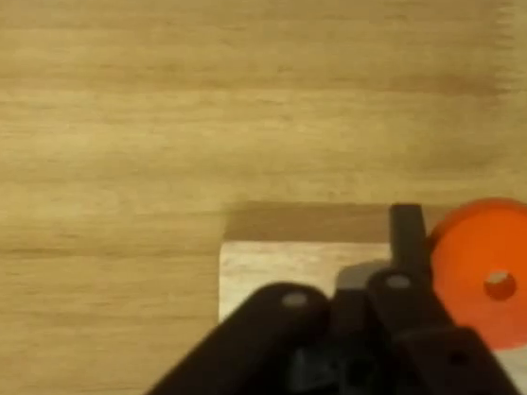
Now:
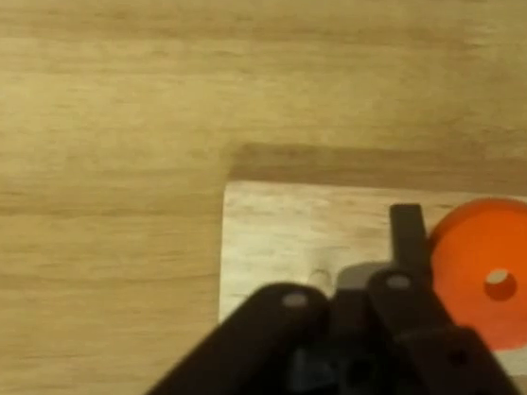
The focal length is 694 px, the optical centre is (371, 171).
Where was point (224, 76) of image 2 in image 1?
[267, 123]
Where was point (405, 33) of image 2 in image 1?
[437, 80]
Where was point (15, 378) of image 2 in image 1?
out of view
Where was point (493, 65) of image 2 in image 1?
[521, 108]
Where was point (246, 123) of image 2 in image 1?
[288, 167]
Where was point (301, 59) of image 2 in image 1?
[339, 105]
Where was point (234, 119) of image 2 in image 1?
[276, 163]
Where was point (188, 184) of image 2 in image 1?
[233, 225]
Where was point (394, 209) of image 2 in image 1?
on the gripper
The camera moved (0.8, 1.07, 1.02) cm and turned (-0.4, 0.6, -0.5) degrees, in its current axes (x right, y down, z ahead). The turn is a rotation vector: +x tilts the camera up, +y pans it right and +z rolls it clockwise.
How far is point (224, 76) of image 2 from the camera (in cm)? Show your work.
Match in image 1: (267, 123)
Lens distortion: small
Without the rotation = (267, 123) rotated by (0.4, -0.6, 0.5) degrees = (260, 117)
Disparity in y = 117 − 76 = 41 px
Pixels from centre = 117 − 171 = -54 px
Depth = (focal length × move down − pixels from centre × move ahead) / disparity = (694 × 1.07 − (-54) × 1.02) / 41 = (742.58 − (-55.08)) / 41 = 797.66 / 41 = 19.5 cm
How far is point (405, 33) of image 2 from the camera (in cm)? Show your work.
Match in image 1: (437, 80)
Lens distortion: small
Without the rotation = (437, 80) rotated by (0.4, -0.6, 0.5) degrees = (431, 76)
Disparity in y = 76 − 33 = 43 px
Pixels from centre = 76 − 171 = -95 px
Depth = (focal length × move down − pixels from centre × move ahead) / disparity = (694 × 1.07 − (-95) × 1.02) / 43 = (742.58 − (-96.9)) / 43 = 839.48 / 43 = 19.5 cm
